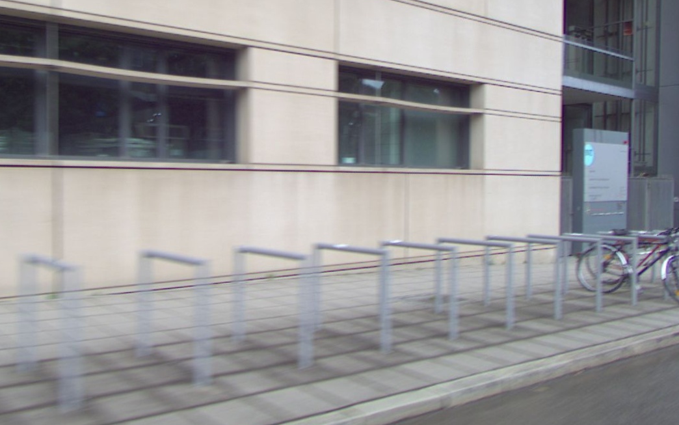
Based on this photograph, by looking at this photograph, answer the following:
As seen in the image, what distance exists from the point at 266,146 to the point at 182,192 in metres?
1.65

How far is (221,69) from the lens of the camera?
10.0 metres

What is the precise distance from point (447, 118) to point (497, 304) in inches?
256

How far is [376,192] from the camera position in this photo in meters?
11.6

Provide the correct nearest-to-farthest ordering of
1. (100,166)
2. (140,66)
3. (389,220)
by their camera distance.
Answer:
(100,166), (140,66), (389,220)

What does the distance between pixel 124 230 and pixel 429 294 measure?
13.9 ft

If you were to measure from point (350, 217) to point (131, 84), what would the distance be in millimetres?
4272

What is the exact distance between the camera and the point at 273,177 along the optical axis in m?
9.97

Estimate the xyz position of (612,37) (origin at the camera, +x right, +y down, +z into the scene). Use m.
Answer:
(10.31, -6.52, 26.93)

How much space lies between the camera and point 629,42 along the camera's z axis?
26.5 metres

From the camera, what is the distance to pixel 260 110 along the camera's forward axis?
974cm

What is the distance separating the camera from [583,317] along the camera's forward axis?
8149mm

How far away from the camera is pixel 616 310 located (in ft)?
28.8

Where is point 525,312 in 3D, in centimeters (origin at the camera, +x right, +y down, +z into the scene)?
(217, 115, 823)

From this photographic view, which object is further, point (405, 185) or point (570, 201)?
point (570, 201)

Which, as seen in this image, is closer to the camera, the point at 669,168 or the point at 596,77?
the point at 596,77

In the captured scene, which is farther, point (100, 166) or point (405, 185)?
point (405, 185)

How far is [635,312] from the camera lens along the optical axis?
8.58 m

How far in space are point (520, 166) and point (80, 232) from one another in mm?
9972

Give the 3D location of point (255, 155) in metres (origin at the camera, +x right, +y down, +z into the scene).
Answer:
(-1.28, -0.83, 9.74)

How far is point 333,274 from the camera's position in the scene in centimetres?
1067

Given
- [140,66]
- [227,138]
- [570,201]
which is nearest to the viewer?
[140,66]

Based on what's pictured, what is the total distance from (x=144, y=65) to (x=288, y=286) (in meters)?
3.67
